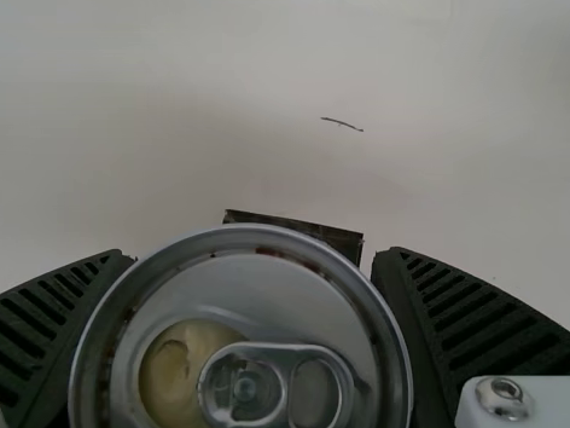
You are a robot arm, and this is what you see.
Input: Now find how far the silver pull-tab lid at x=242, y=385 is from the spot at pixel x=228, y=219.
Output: 0.154 meters.
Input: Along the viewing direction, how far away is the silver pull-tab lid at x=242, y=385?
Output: 0.083 meters.
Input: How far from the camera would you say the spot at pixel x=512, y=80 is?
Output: 0.256 meters.
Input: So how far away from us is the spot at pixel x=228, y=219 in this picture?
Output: 0.234 meters.
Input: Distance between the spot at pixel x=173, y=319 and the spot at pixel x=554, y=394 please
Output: 0.064 meters.
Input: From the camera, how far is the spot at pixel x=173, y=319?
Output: 0.088 meters.
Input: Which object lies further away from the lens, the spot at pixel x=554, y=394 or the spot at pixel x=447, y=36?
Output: The spot at pixel x=447, y=36.
